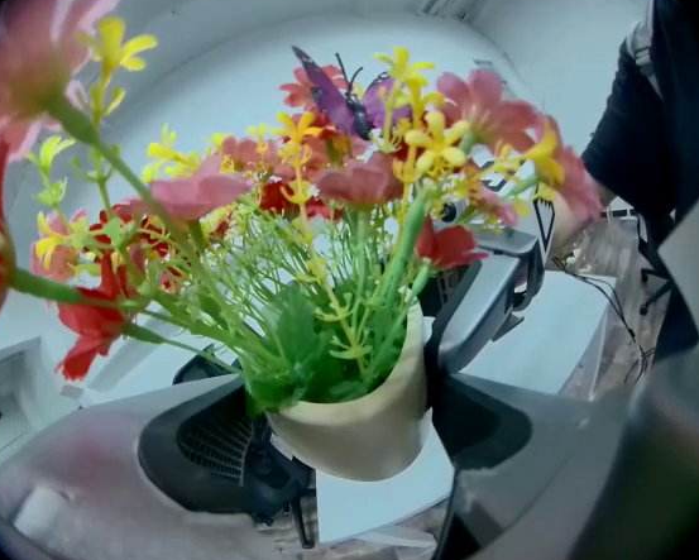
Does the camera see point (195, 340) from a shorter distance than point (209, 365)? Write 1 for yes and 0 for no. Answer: 0
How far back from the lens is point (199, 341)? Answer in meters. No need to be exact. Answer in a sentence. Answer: The range from the camera to point (199, 341) is 1.08 metres.
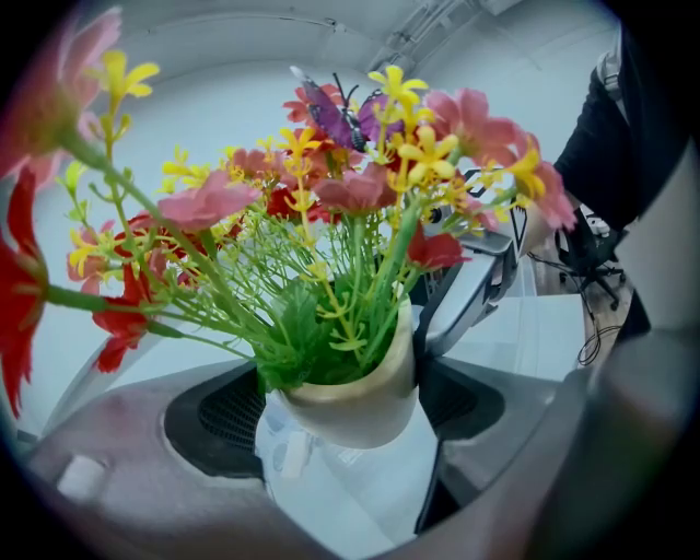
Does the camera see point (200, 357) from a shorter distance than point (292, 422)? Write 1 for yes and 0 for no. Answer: 0
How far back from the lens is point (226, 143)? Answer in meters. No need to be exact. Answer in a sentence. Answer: The range from the camera to point (226, 143) is 0.62 metres.
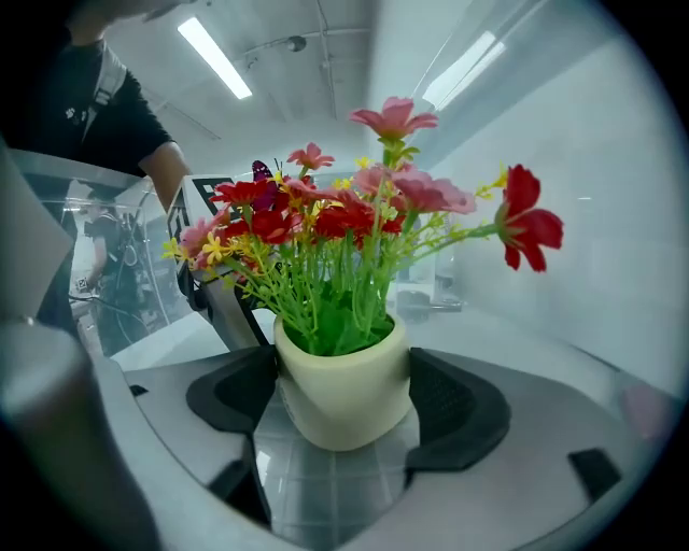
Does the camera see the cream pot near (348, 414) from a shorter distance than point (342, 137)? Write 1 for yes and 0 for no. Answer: 1
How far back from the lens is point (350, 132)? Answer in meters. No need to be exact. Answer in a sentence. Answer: The range from the camera to point (350, 132) is 2.33 metres.
